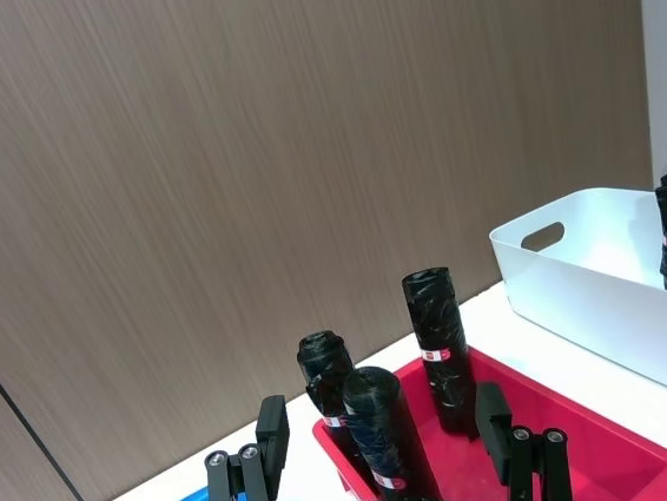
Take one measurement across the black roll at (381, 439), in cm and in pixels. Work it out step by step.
Physical size ~ 4.0 cm
Opposite edges: (360, 448), (415, 427)
Apparent size = sqrt((415 - 360)**2 + (448 - 427)**2) = 59 px
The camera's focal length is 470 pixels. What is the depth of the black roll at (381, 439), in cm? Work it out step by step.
Distance from the camera = focal length * physical size / apparent size = 470 * 4.0 / 59 = 31.9 cm
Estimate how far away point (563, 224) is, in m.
0.658
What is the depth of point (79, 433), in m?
0.495
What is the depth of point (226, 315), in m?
0.546
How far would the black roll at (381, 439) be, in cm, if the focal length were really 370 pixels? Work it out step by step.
Distance from the camera = focal length * physical size / apparent size = 370 * 4.0 / 59 = 25.1 cm
